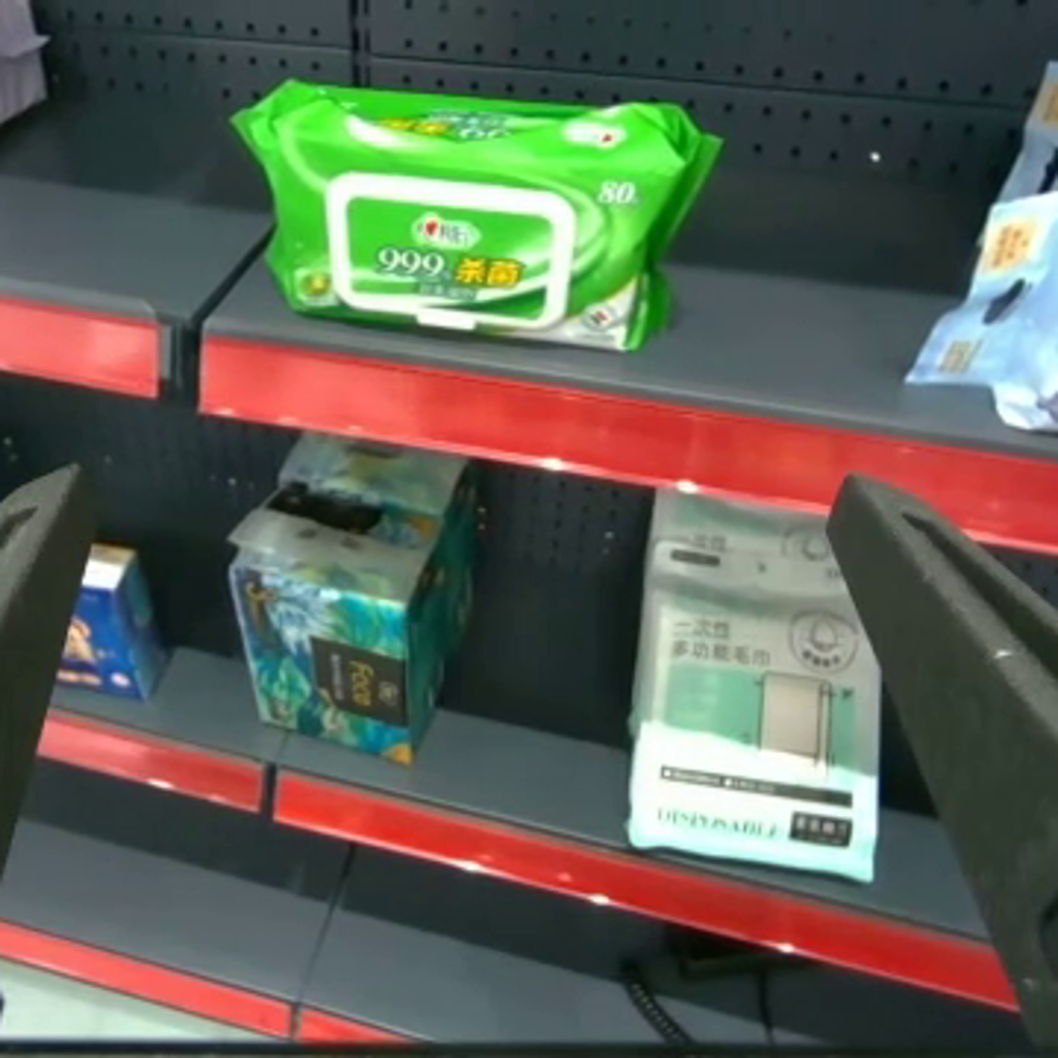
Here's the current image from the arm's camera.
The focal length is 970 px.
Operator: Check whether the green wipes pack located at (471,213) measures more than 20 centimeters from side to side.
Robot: No
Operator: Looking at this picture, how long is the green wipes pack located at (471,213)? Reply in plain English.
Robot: The overall length of the green wipes pack located at (471,213) works out to 18.9 centimeters.
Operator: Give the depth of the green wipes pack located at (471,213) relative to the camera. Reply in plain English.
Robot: The green wipes pack located at (471,213) is at a depth of 43.2 centimeters.
